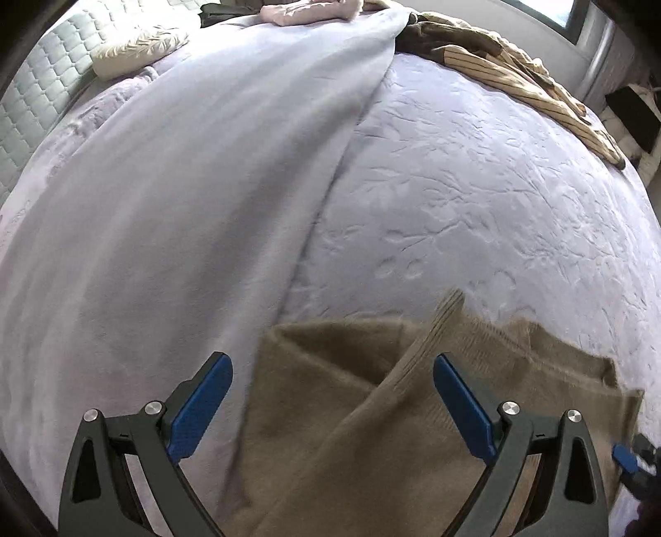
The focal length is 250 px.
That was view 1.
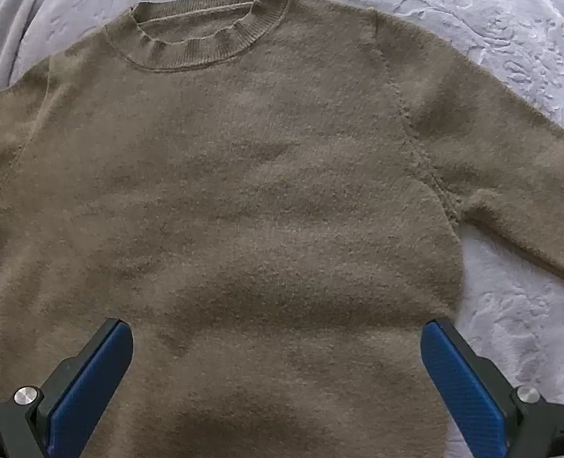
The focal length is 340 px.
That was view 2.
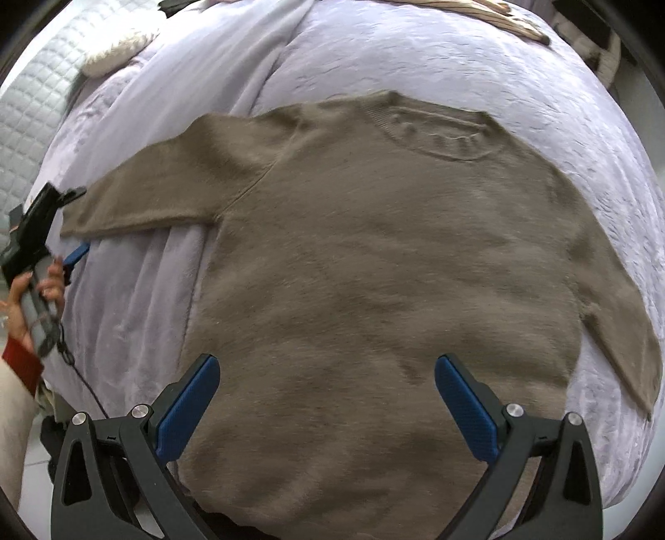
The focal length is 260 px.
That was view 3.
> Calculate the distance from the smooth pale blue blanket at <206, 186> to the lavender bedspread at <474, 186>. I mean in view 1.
23.1cm.
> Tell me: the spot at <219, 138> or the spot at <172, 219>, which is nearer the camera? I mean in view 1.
The spot at <172, 219>.
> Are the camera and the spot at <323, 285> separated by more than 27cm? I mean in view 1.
No.
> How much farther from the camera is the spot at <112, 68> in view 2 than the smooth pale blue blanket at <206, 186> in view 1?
9.1cm.
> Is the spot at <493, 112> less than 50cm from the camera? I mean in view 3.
Yes.
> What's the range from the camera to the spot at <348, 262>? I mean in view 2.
21.8cm.
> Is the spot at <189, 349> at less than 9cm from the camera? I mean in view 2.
No.
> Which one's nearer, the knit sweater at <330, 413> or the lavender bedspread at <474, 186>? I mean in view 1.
The knit sweater.
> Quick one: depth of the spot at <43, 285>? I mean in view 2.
22.7cm.
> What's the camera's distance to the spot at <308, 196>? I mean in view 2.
23.0cm.
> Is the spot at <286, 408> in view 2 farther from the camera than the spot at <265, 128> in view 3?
No.
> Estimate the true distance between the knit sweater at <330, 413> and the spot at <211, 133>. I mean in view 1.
25.6cm.
